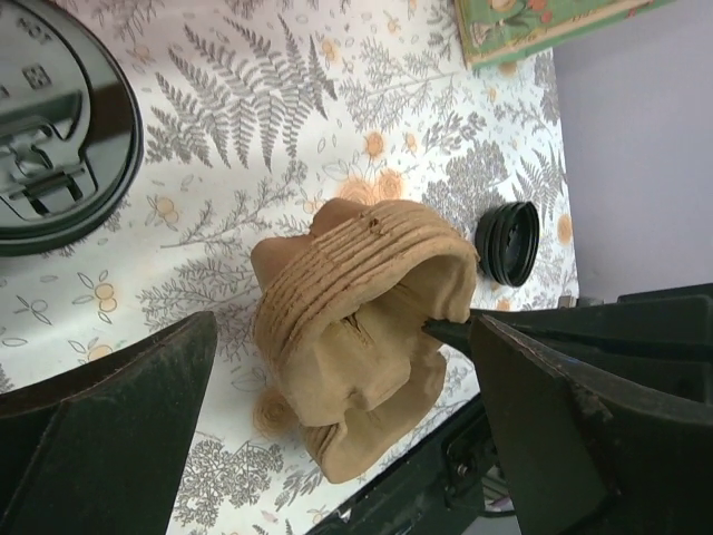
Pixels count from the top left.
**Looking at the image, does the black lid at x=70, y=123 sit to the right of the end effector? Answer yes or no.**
no

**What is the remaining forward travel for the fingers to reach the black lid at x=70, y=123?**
2.0 inches

